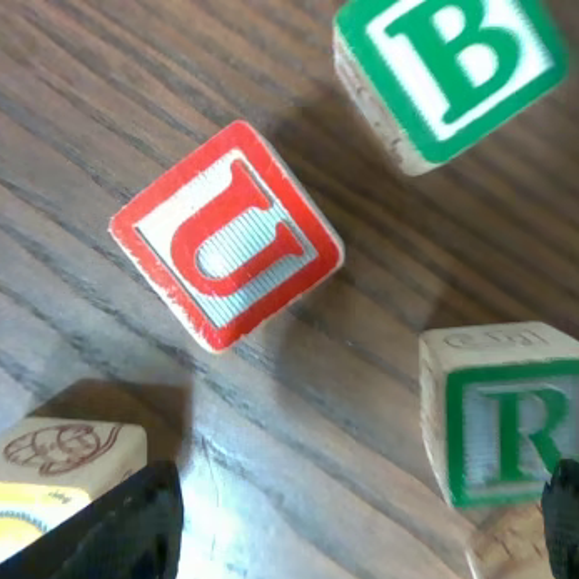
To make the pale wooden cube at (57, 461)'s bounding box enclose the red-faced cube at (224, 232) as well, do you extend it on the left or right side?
right
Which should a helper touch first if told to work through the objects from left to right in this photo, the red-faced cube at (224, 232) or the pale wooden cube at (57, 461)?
the pale wooden cube
